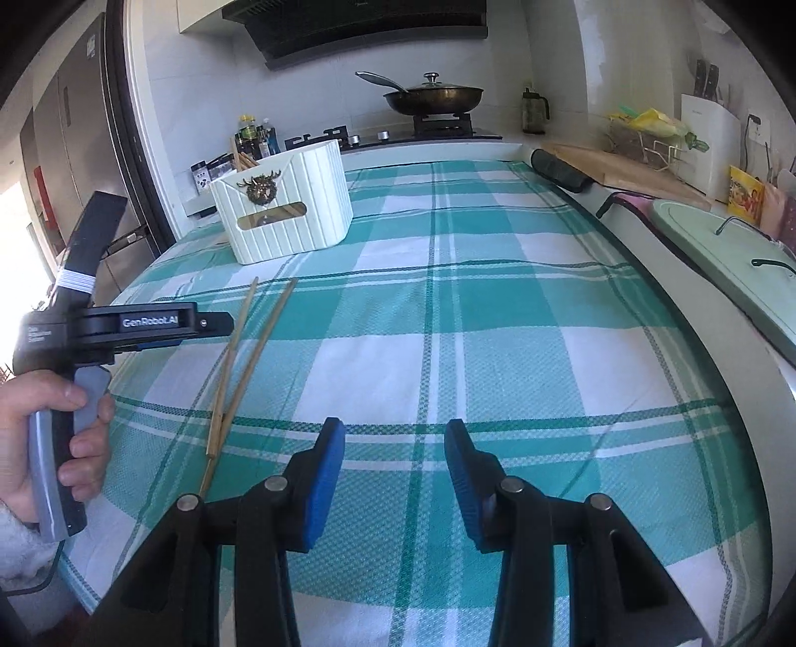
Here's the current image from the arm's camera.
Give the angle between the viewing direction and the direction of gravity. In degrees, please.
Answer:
51°
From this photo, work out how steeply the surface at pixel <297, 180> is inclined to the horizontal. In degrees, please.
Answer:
90°
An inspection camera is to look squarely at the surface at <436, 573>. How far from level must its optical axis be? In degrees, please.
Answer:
90°
